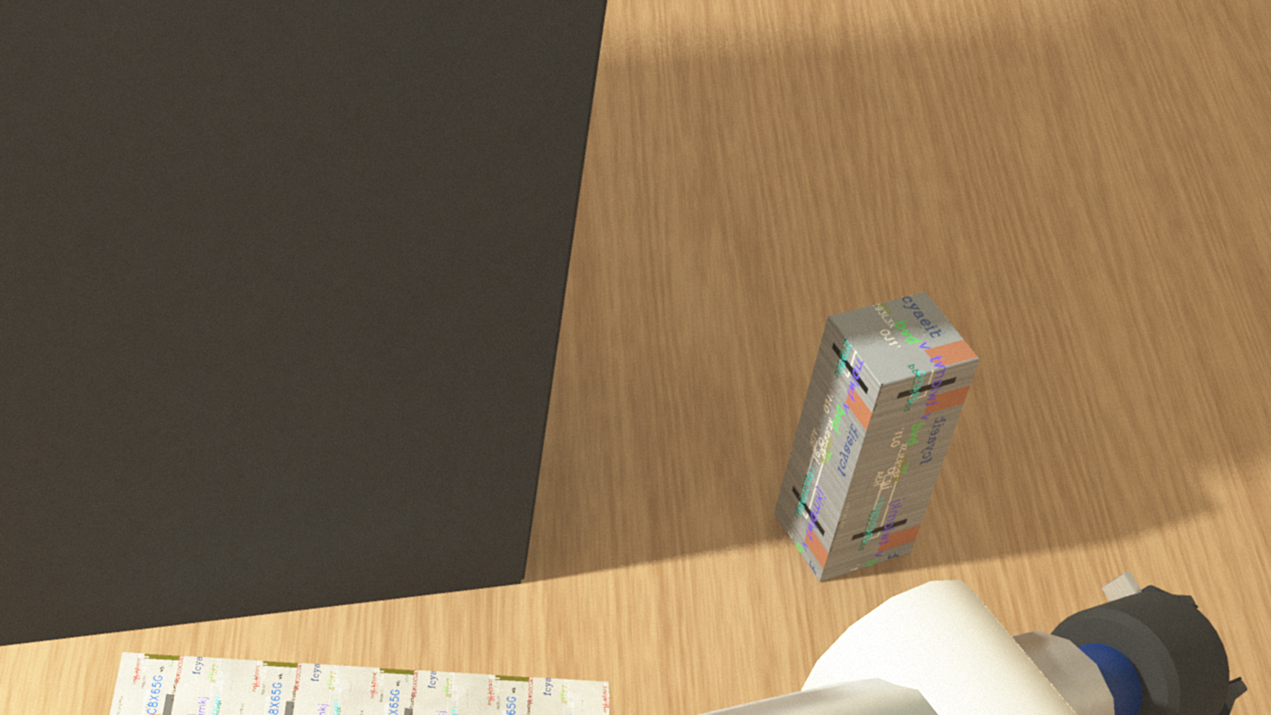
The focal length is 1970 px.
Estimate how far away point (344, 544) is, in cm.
119.9
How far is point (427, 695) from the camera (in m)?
1.20
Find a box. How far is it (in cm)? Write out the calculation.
Location: (873, 434)
Endpoints: (800, 417), (944, 456)
Apparent size = sqrt((944 - 800)^2 + (456 - 417)^2) = 149 px
Real size ≈ 9.5 cm
Depth = focal length * real size / apparent size = 1970 * 9.5 / 149 = 125.6 cm
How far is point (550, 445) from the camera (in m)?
1.36
